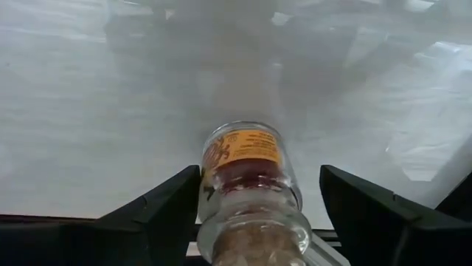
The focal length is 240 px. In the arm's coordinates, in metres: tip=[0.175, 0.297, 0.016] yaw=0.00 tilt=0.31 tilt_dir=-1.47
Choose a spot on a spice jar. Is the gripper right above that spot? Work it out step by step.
Spice jar: at (251, 184)
Going straight down, the gripper lands at: (259, 146)
Offset right in the image ≈ -0.007 m
Offset up in the image ≈ 0.015 m, ignoring height (the point only appears below the landing spot because of the viewpoint)
Image right, in the arm's axes = (cos(yaw), sin(yaw)) = (cos(0.00), sin(0.00)) = (1.000, 0.000)
Image up, in the arm's axes = (-sin(yaw), cos(yaw)) = (0.000, 1.000)
Move = offset right × image right + offset up × image up = -0.007 × (1.000, 0.000) + 0.015 × (0.000, 1.000) = (-0.007, 0.015) m
Target = tip + move = (0.175, 0.297) + (-0.007, 0.015) = (0.168, 0.312) m
Distance to move = √((-0.007)² + 0.015²) = 0.017 m
Lined up (within 0.02 m)? 0.017 < 0.02, so yes
